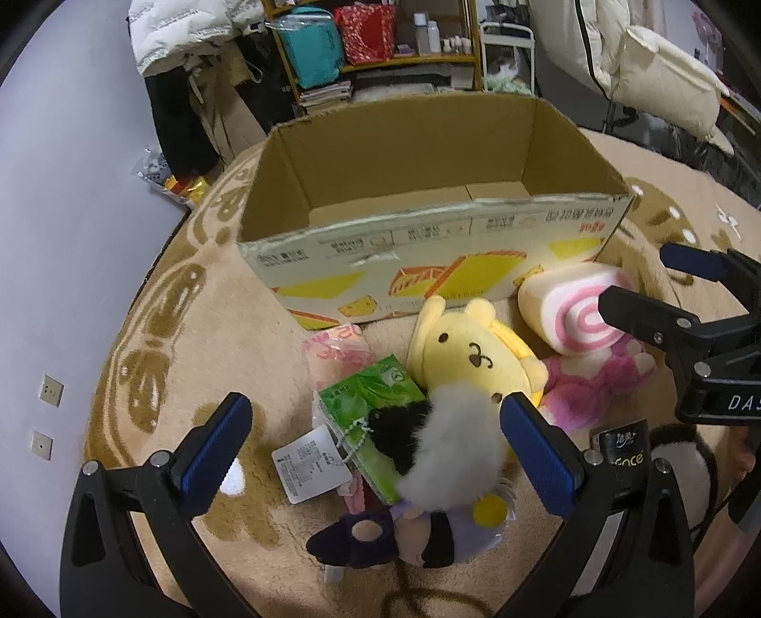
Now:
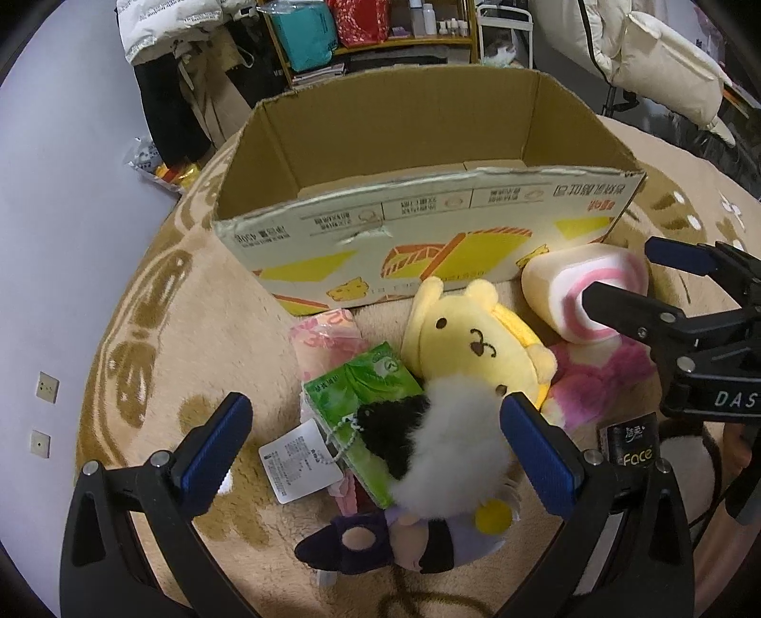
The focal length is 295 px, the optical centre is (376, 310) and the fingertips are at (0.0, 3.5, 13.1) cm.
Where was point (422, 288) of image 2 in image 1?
[426, 306]
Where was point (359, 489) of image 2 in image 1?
[366, 489]
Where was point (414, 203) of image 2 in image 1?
[420, 231]
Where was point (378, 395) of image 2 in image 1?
[385, 401]
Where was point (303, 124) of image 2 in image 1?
[315, 149]
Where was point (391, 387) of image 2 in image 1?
[397, 395]
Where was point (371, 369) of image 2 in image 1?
[379, 379]
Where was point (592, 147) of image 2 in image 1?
[586, 170]
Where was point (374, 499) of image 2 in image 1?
[381, 497]
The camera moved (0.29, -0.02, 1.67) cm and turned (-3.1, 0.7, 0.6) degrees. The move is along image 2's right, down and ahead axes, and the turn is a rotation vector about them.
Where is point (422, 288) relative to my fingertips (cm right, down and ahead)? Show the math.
In image 1: (426, 306)
Lens distortion: small
With the camera's turn undone = (426, 306) rotated by (3.1, -0.7, -0.6) degrees = (422, 290)
Disparity in y = 290 - 288 = 2 px, too small to triangulate
Depth ≈ 17.0 cm
Right of the camera = (x - centre x) * depth / focal length = (422 - 376) * 17.0 / 295 = 2.7 cm
Down from the camera = (y - centre y) * depth / focal length = (288 - 310) * 17.0 / 295 = -1.3 cm
Offset = (right, down, depth) - fingertips = (2.7, -1.3, 17.0) - (0.0, 3.5, 13.1) = (2.7, -4.8, 3.9) cm
Between the fingers? no
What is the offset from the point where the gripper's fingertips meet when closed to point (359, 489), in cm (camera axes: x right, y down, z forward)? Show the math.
In image 1: (366, 489)
Lens distortion: too large to triangulate
Depth ≈ 13.3 cm
Right of the camera ≈ -0.9 cm
Down from the camera ≈ 9.4 cm
Offset = (right, down, depth) - fingertips = (-0.9, 9.4, 13.3) - (0.0, 3.5, 13.1) = (-0.9, 5.9, 0.2) cm
Between the fingers? no
